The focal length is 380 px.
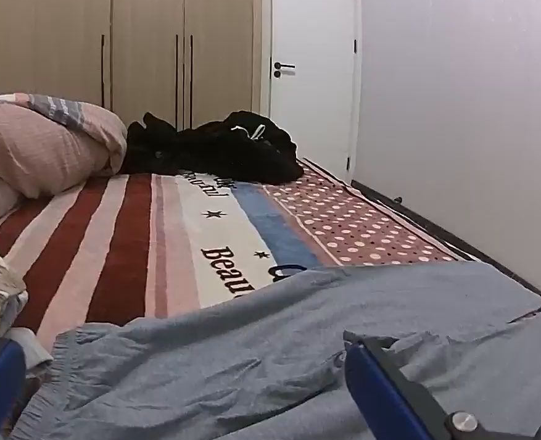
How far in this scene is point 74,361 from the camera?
1.001 ft

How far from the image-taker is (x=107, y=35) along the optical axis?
1.785 m

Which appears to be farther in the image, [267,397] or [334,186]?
[334,186]

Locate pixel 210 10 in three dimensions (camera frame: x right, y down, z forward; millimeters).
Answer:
(-291, -1215, 1937)

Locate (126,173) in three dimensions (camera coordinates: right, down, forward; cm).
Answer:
(-46.3, -15.4, 116.6)

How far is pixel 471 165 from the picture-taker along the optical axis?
6.558 ft

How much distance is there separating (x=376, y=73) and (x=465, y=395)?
285.8 centimetres

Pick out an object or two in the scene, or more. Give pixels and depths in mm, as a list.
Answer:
- bed (128,241): 667 mm

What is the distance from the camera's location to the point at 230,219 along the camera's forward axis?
818 millimetres

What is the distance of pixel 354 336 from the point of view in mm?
430

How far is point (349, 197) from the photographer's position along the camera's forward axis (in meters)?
1.072

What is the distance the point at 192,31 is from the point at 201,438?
2.128 metres

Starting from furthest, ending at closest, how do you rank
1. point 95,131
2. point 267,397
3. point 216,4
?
1. point 216,4
2. point 95,131
3. point 267,397

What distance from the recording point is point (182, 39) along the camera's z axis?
1.942 m

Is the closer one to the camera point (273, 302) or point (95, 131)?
point (273, 302)

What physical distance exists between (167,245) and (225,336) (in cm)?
29.9

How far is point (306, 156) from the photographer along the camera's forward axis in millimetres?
3067

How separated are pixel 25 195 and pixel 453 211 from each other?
2.234 m
